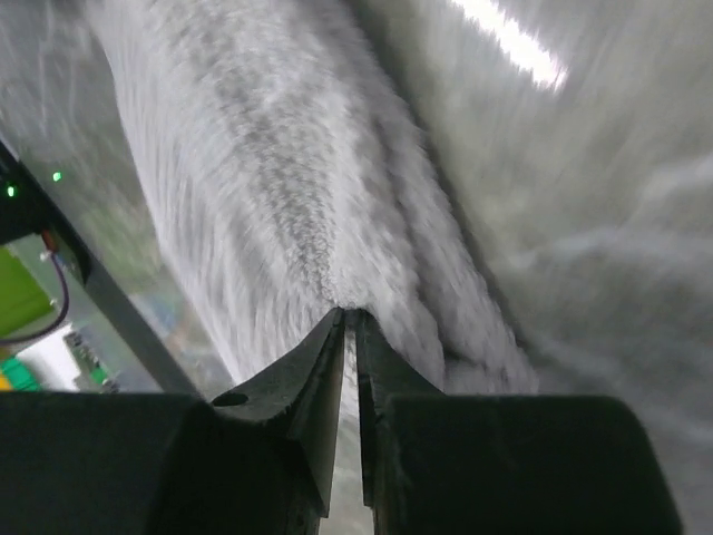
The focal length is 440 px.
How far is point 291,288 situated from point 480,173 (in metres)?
0.088

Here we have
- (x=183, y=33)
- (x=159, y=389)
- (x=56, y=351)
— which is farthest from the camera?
(x=56, y=351)

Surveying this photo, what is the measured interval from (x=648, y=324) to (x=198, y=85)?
14.6 cm

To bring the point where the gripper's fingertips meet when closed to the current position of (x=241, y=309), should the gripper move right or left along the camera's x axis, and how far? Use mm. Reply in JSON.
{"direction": "left", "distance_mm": 48}

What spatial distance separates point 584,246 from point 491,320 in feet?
0.105

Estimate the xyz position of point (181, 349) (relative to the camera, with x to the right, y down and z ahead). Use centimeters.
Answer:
(-15.3, 7.0, 36.3)

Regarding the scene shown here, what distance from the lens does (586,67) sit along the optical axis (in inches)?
2.94

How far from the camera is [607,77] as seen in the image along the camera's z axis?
7.3 centimetres

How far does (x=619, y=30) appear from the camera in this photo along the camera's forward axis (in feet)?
0.227

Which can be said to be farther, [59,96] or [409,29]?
[59,96]

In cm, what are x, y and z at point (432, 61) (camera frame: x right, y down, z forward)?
(1.4, -4.3, 9.3)

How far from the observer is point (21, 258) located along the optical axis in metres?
0.882

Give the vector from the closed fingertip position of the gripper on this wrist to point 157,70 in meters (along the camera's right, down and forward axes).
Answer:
(-0.069, -0.088, 0.007)

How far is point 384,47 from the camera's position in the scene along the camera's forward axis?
0.324 ft

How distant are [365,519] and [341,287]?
192mm

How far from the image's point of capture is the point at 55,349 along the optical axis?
203.2 centimetres

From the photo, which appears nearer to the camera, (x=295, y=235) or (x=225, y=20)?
(x=225, y=20)

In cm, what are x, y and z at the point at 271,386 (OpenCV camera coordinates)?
(-1.8, 2.3, 8.4)

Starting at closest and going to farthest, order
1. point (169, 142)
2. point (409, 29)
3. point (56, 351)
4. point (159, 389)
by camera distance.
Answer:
point (409, 29), point (169, 142), point (159, 389), point (56, 351)

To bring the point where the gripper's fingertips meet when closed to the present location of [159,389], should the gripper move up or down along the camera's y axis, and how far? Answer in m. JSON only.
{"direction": "down", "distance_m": 0.125}

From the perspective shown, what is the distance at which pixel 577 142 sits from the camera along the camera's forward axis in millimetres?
81

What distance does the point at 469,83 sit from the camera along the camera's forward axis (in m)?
0.090

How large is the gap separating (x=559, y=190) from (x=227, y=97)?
0.343 feet

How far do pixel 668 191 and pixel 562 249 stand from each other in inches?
0.92

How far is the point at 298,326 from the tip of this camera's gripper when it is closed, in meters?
0.031

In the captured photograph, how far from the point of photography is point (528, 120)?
86 mm

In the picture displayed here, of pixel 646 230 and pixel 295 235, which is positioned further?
pixel 295 235
